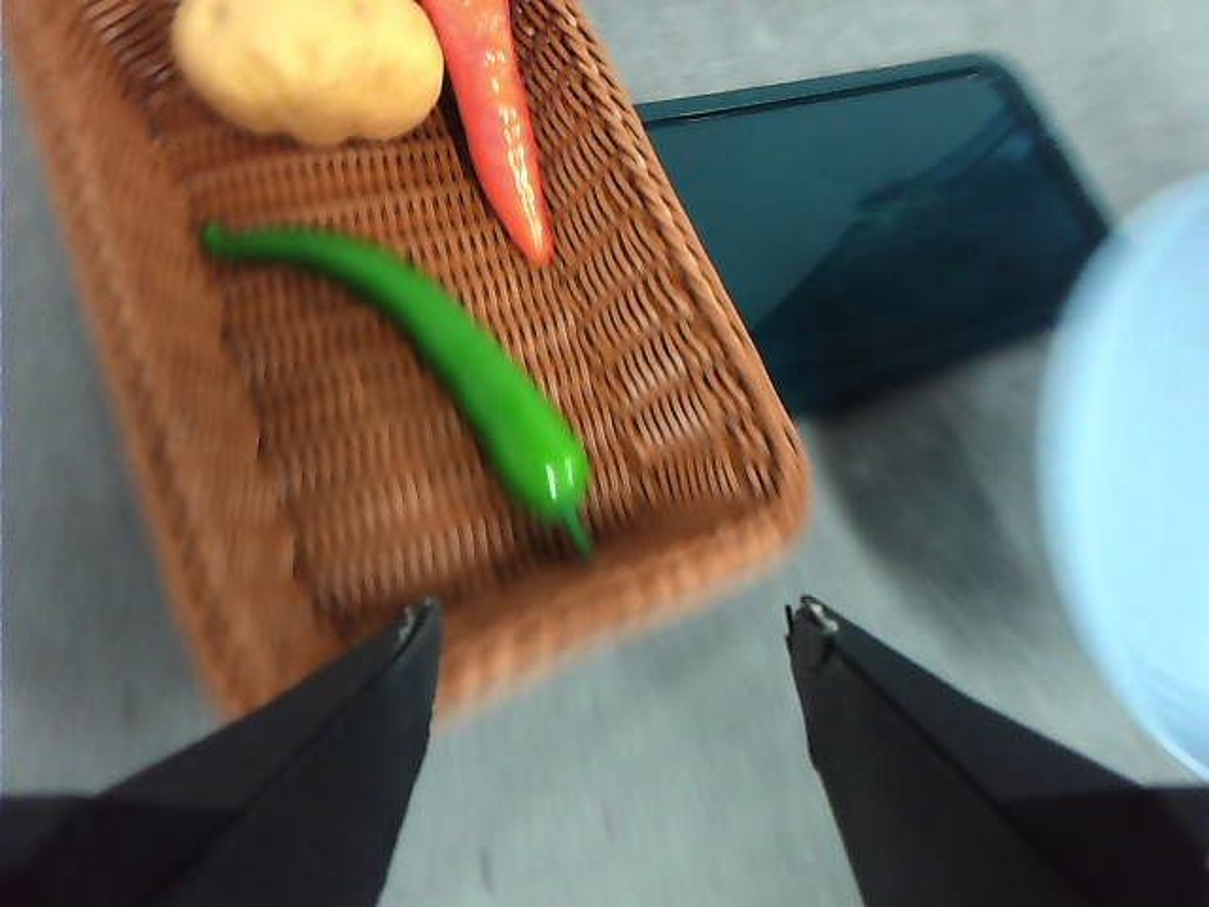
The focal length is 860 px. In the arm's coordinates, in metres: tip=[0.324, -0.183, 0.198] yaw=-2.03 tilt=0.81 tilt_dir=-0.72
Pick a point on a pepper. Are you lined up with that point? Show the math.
Pepper: at (454, 359)
Where the gripper would land if lowered straight down: (481, 744)
Offset right in the image ~ -0.022 m
Offset up in the image ~ 0.122 m
Image right, in the arm's axes = (cos(yaw), sin(yaw)) = (cos(-2.03), sin(-2.03)) = (-0.443, -0.896)
Image up, in the arm's axes = (-sin(yaw), cos(yaw)) = (0.896, -0.443)
Move = offset right * image right + offset up * image up = -0.022 * (-0.443, -0.896) + 0.122 * (0.896, -0.443) = (0.119, -0.034) m
New position = tip + move = (0.324, -0.183) + (0.119, -0.034) = (0.443, -0.217) m
Distance to move = sqrt(0.119**2 + (-0.034)**2) = 0.124 m
Lined up (within 0.02 m)? 0.124 >= 0.02, so no
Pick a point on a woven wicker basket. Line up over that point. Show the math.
Woven wicker basket: at (662, 359)
Where the gripper would land if lowered straight down: (481, 744)
Offset right in the image ~ 0.053 m
Offset up in the image ~ 0.133 m
Image right, in the arm's axes = (cos(yaw), sin(yaw)) = (cos(-2.03), sin(-2.03)) = (-0.443, -0.896)
Image up, in the arm's axes = (-sin(yaw), cos(yaw)) = (0.896, -0.443)
Move = offset right * image right + offset up * image up = 0.053 * (-0.443, -0.896) + 0.133 * (0.896, -0.443) = (0.096, -0.106) m
New position = tip + move = (0.324, -0.183) + (0.096, -0.106) = (0.420, -0.289) m
Distance to move = sqrt(0.096**2 + (-0.106)**2) = 0.143 m
Already lined up (within 0.02 m)? 0.143 >= 0.02, so no
